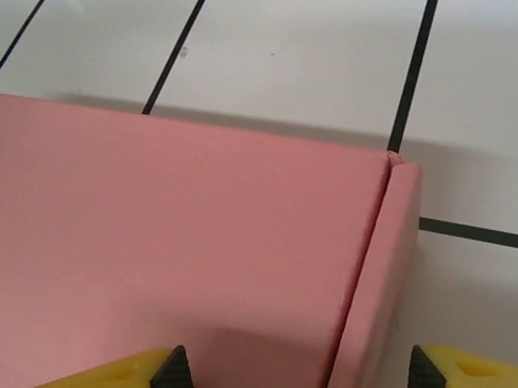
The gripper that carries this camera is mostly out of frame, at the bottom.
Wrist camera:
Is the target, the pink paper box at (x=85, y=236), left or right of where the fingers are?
left
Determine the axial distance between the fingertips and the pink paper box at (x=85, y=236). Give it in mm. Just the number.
37
